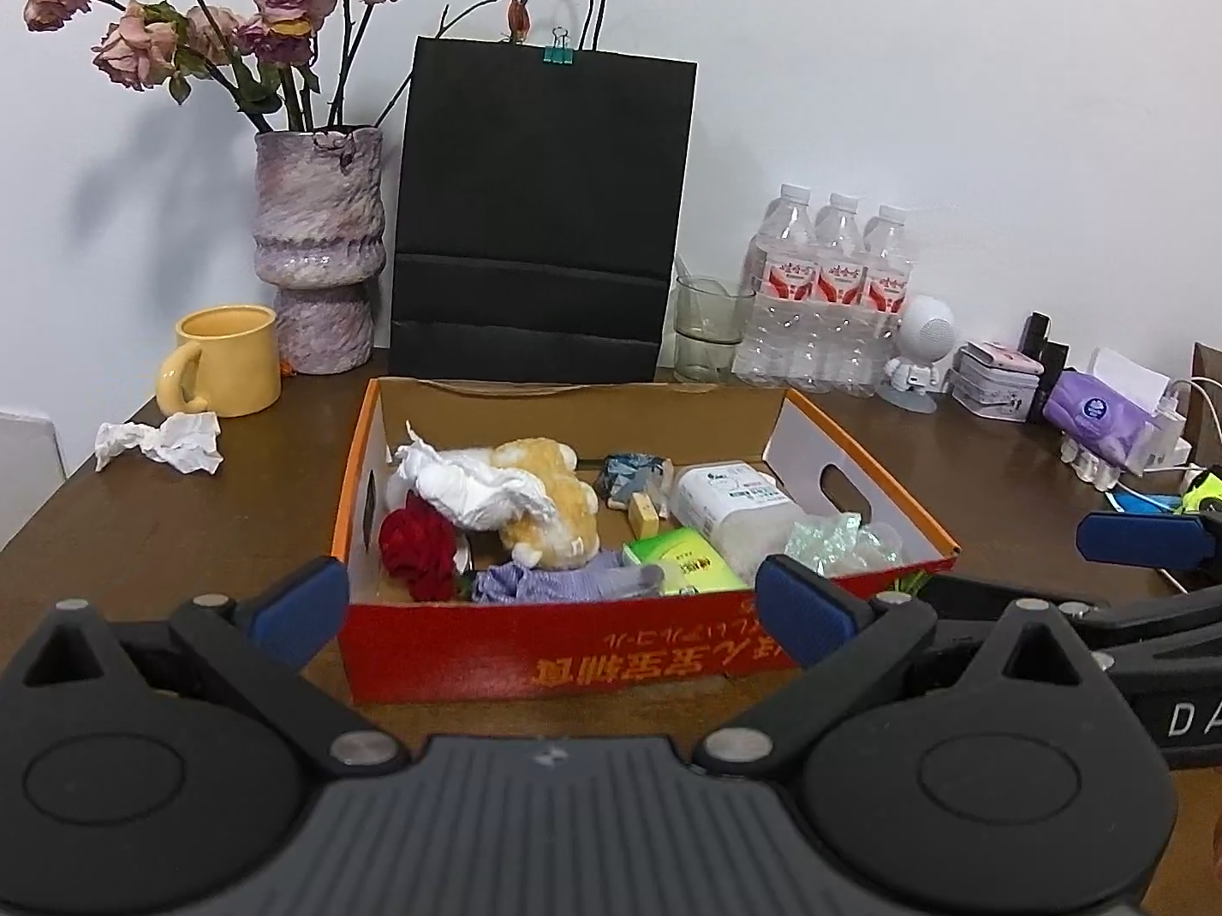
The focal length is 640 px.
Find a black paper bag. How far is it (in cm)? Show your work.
Pixel: (539, 175)
Opposite edges: (398, 203), (676, 231)
Span in the image = √((676 - 398)² + (231 - 203)²) = 279 px
True span ≈ 25.5 cm
Distance = focal length · true span / span in the image = 640 · 25.5 / 279 = 58.5 cm
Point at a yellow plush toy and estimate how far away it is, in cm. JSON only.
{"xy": [563, 543], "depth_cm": 34.7}
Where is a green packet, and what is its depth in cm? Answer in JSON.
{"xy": [692, 566], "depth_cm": 35.9}
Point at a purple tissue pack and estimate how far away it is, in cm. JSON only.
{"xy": [1081, 407], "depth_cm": 56.2}
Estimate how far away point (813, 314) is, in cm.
67.3
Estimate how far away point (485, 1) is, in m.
0.57
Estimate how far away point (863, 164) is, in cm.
65.1
